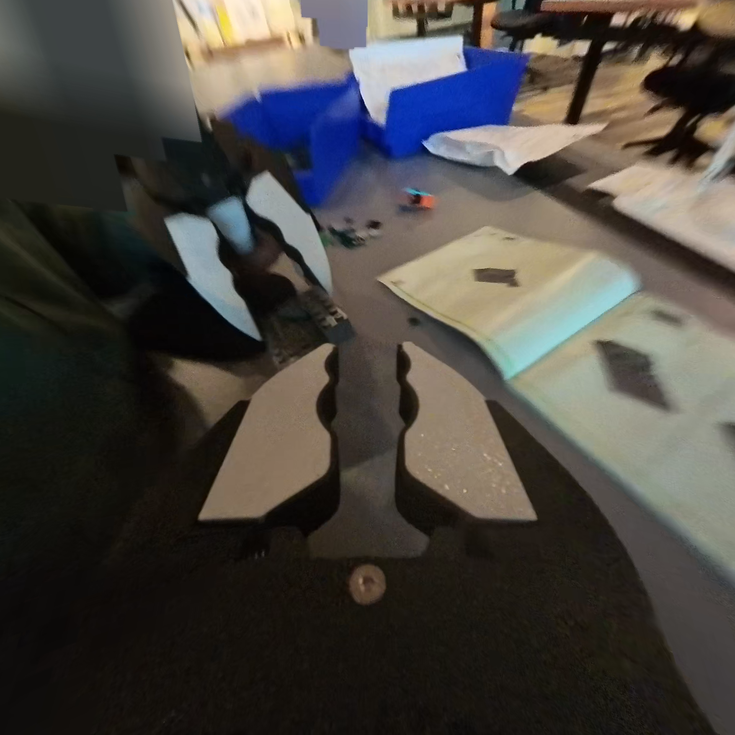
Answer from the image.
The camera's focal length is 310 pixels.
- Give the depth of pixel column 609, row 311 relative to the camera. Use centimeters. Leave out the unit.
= 28.9
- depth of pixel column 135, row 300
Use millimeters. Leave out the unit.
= 380
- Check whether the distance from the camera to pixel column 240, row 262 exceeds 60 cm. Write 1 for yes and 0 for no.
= 0
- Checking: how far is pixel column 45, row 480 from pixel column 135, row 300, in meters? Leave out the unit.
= 0.281
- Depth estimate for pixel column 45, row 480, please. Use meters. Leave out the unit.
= 0.166
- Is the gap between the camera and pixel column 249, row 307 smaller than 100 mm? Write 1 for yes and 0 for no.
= 0
